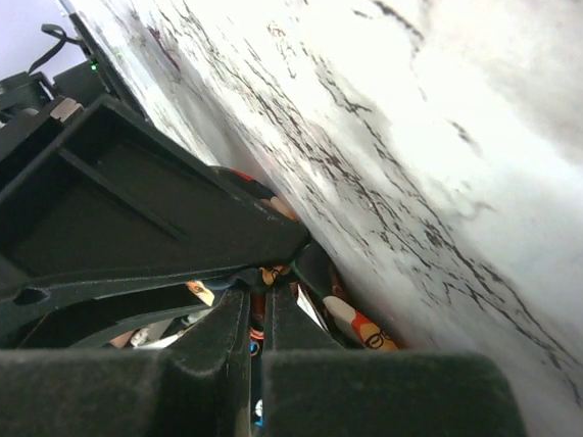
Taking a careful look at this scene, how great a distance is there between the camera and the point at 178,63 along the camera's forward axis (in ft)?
0.520

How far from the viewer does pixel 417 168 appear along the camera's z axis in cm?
6.0

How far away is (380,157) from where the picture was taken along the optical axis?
6.7 centimetres

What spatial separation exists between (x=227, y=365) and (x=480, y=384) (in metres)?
0.052

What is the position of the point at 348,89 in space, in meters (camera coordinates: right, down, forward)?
(0.009, -0.020, 0.064)

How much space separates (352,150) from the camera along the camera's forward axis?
7.5cm

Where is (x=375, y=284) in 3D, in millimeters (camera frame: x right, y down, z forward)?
(22, 17, 104)

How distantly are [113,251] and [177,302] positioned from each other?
44 mm

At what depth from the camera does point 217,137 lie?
6.69 inches

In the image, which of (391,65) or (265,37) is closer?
(391,65)

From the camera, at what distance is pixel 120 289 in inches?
4.74

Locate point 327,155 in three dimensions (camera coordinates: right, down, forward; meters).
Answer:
(0.007, -0.013, 0.085)

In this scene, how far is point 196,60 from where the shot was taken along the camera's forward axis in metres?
0.132

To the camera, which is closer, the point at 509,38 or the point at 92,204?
the point at 509,38

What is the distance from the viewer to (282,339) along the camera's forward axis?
84mm

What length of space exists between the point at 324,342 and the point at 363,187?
0.106 ft

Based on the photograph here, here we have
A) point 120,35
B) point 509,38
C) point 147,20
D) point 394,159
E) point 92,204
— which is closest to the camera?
point 509,38

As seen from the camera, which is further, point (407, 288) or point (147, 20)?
point (147, 20)

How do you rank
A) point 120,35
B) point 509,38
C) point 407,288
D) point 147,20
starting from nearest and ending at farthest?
point 509,38 → point 407,288 → point 147,20 → point 120,35

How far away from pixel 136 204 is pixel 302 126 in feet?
0.214

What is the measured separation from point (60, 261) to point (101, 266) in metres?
0.012

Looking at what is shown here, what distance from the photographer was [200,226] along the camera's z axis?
128 mm

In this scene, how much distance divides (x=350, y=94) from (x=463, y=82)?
0.023 m
